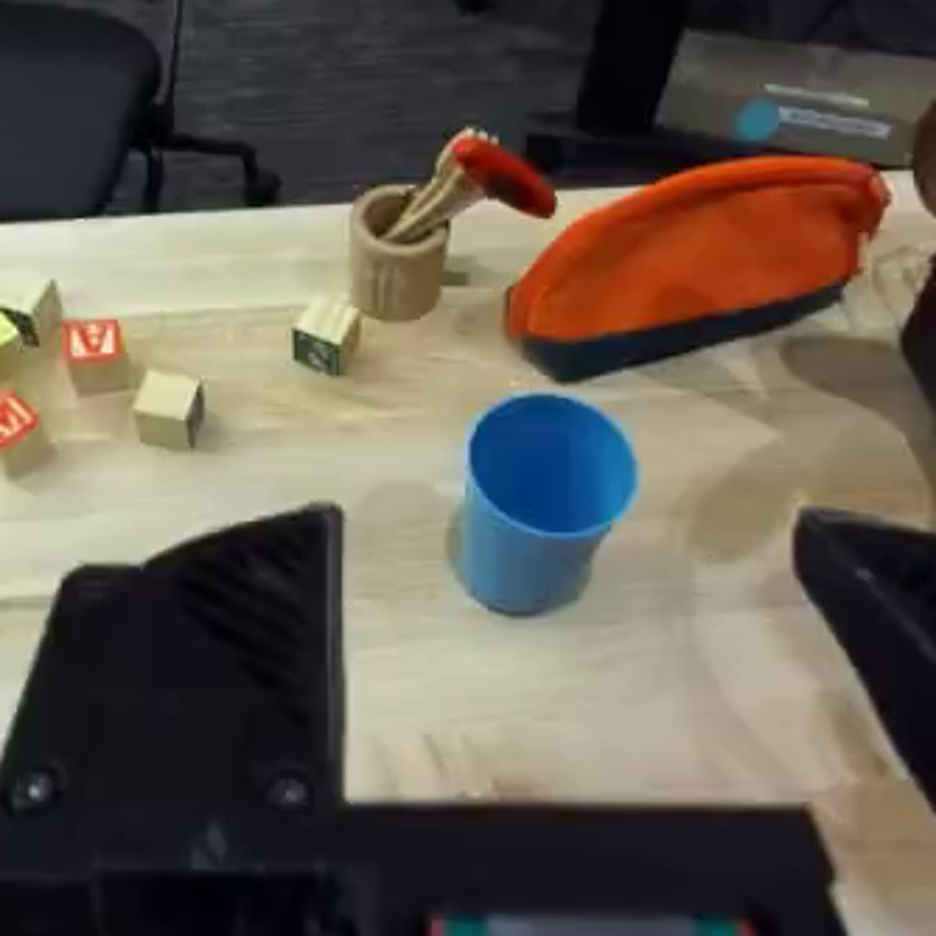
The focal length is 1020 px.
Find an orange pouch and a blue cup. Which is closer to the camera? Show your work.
Orange pouch: at (687, 259), depth ≈ 58.2 cm
Blue cup: at (545, 500), depth ≈ 52.0 cm
Comparison: 52.0 < 58.2
Closer to the camera: blue cup
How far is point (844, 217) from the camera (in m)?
0.60
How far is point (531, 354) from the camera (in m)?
0.61
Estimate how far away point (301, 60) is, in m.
2.18
